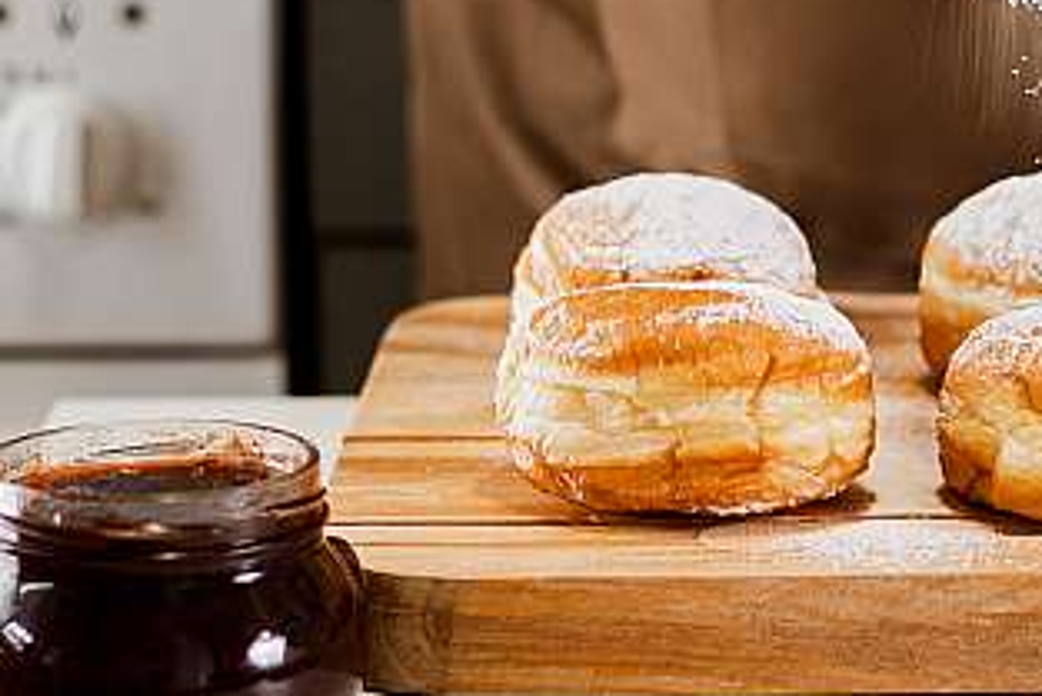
distance from pixel <307, 278> to the golden brown donut located at <690, 397> is roughly 0.67 m
Between pixel <913, 514> and pixel <307, 278>, the nearer to the camera turns out to be pixel <913, 514>.
The golden brown donut located at <690, 397> appears at a camera distance of 1.29 m.
Pixel <774, 48> lies at roughly 1.62 m from the camera.
Pixel <4, 91> and pixel <774, 48> are 0.38 m apart.
In this image, the depth of pixel <4, 91> is roughly 1.86 m.
